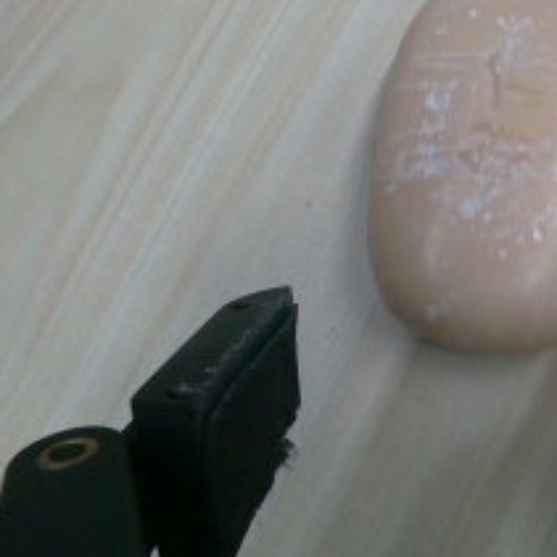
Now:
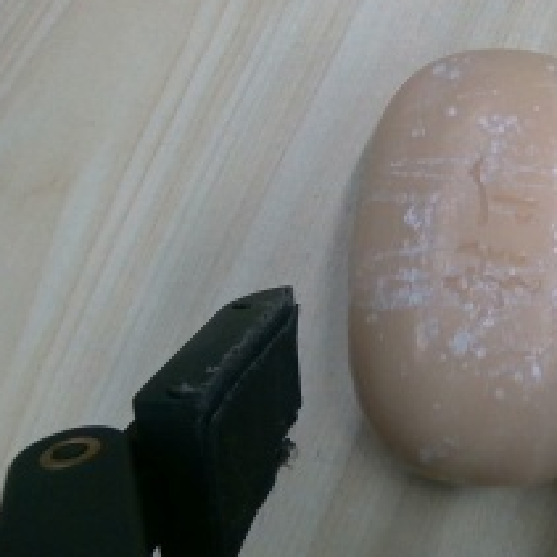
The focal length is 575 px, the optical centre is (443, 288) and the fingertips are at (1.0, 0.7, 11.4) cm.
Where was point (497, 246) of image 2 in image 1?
[507, 127]
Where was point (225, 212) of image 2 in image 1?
[261, 114]
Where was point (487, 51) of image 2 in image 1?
out of view
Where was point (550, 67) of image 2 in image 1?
out of view
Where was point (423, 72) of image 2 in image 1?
out of view
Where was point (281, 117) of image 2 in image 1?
[317, 34]
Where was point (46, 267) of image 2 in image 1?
[95, 157]
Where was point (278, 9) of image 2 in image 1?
out of view
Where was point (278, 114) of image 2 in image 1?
[314, 32]
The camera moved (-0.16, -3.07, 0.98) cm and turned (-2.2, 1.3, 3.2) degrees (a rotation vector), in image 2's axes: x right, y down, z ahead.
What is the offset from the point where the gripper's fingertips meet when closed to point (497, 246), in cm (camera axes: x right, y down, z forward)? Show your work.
Same point in image 1: (507, 127)
Lens distortion: small
Without the rotation = (507, 127) rotated by (2.2, -1.3, -3.2) degrees = (485, 100)
Disparity in y = 100 − 246 = -146 px
Pixels from centre = 100 − 288 = -188 px
Depth = (focal length × move down − pixels from centre × move ahead) ÷ disparity = (575 × (-3.07) − (-188) × 0.98) ÷ (-146) = (-1765.25 − (-184.24)) ÷ (-146) = -1581.01 ÷ (-146) = 10.8 cm
Right of the camera = (x − centre x) × depth ÷ focal length = (497 − 443) × 10.8 ÷ 575 = 1.0 cm
Down from the camera = (y − centre y) × depth ÷ focal length = (246 − 288) × 10.8 ÷ 575 = -0.8 cm
Offset = (right, down, depth) − fingertips = (1.0, -0.8, 10.8) − (1.0, 0.7, 11.4) = (0.0, -1.5, -0.6) cm
Is that point where the fingertips would close? maybe
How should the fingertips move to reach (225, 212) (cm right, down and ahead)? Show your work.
Same point in image 1: (261, 114)
Lens distortion: small
Without the rotation = (261, 114) rotated by (2.2, -1.3, -3.2) degrees = (234, 99)
Disparity in y = 99 − 212 = -113 px
Pixels from centre = 99 − 288 = -189 px
Depth = (focal length × move down − pixels from centre × move ahead) ÷ disparity = (575 × (-3.07) − (-189) × 0.98) ÷ (-113) = (-1765.25 − (-185.22)) ÷ (-113) = -1580.03 ÷ (-113) = 14.0 cm
Right of the camera = (x − centre x) × depth ÷ focal length = (225 − 443) × 14.0 ÷ 575 = -5.3 cm
Down from the camera = (y − centre y) × depth ÷ focal length = (212 − 288) × 14.0 ÷ 575 = -1.9 cm
Offset = (right, down, depth) − fingertips = (-5.3, -1.9, 14.0) − (1.0, 0.7, 11.4) = (-6.3, -2.6, 2.6) cm
Is that point where the fingertips would close? no
